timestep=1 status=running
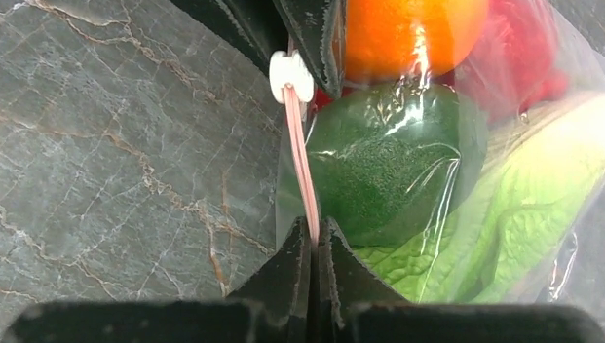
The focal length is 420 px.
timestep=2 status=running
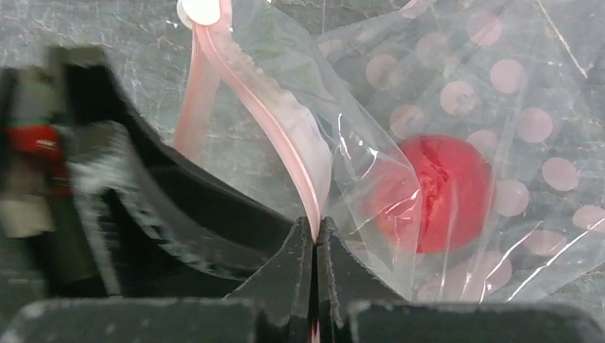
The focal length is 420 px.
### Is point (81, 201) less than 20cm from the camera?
Yes.

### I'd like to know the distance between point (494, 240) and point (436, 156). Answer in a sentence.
They're about 7.2cm apart.

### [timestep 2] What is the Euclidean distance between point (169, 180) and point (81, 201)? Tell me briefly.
Straight line: 4.5cm.

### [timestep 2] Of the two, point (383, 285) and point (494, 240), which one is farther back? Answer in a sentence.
Point (494, 240), it's more distant.

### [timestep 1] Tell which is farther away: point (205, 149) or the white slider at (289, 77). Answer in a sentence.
I'd go with point (205, 149).

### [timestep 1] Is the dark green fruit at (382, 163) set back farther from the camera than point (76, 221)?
No.

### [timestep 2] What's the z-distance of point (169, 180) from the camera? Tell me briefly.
Roughly 15.2cm from the viewpoint.

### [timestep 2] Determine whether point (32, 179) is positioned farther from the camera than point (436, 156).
No.

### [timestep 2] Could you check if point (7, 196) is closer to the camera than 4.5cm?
No.

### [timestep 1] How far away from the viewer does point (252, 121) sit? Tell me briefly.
Estimated at 22.9cm.

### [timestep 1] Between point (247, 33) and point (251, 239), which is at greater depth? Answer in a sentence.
I'd go with point (251, 239).

